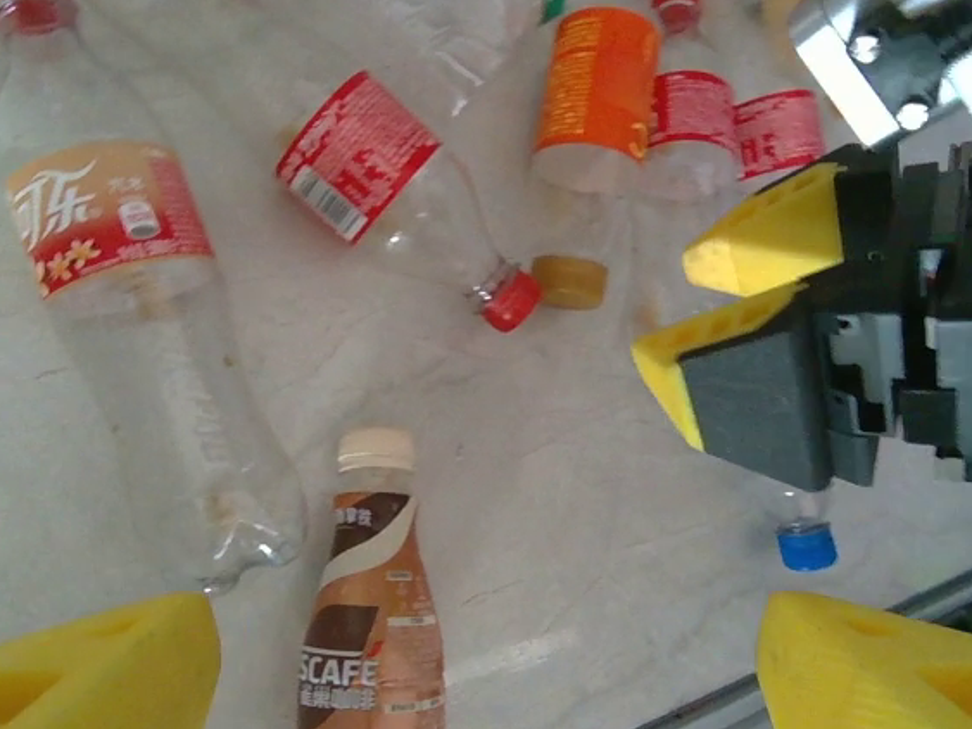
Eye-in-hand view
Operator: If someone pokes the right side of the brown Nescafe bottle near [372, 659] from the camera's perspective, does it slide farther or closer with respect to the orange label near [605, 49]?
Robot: farther
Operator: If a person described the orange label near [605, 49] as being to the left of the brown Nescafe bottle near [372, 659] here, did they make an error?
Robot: yes
